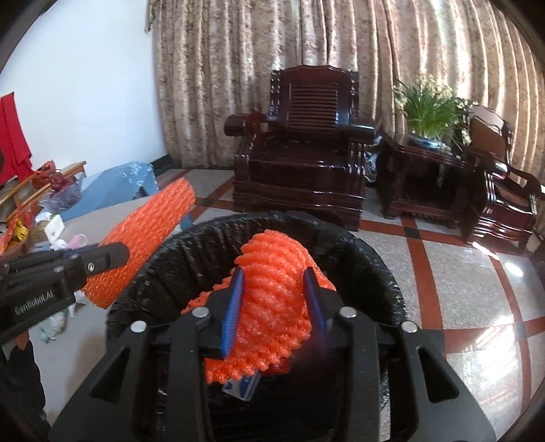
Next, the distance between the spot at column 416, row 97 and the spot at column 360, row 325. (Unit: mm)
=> 1308
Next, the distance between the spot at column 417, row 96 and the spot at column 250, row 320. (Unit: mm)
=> 1324
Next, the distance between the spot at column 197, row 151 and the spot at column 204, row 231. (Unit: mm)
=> 2120
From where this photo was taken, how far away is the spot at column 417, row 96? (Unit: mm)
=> 806
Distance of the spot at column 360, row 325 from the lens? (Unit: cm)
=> 6.4
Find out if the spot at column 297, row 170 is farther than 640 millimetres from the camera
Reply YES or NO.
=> YES.
